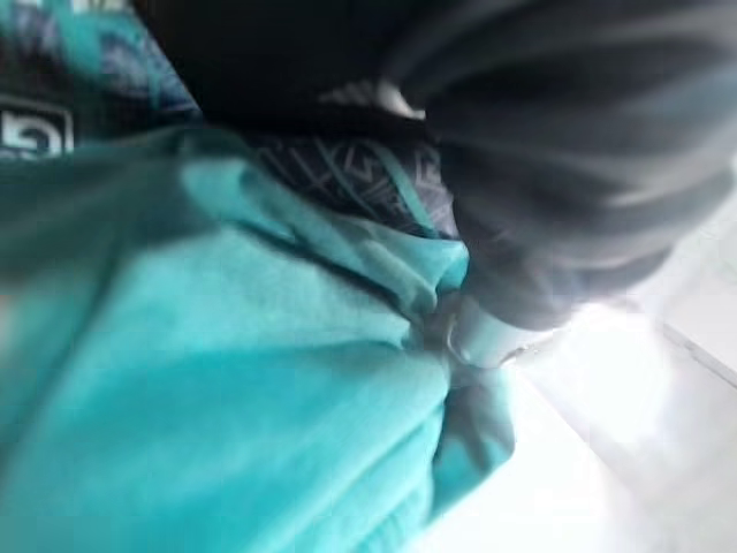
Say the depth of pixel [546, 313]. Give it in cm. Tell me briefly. From where the picture was taken, pixel [546, 313] is about 9.4 cm away.
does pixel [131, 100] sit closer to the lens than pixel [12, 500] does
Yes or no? No
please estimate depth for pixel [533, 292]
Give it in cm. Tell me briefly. From where the picture was taken, pixel [533, 292] is about 8.8 cm away.
